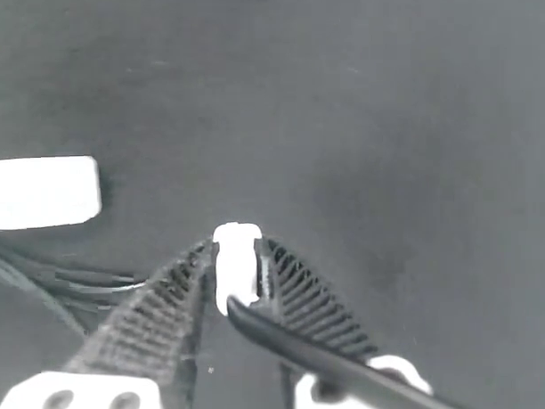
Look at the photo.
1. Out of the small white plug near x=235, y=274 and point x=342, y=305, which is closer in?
It's point x=342, y=305.
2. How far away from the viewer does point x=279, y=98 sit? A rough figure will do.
I'd say 22 centimetres.
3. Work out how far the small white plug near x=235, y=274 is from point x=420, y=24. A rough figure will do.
roughly 20 centimetres
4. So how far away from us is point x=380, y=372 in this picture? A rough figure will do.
Approximately 8 centimetres.
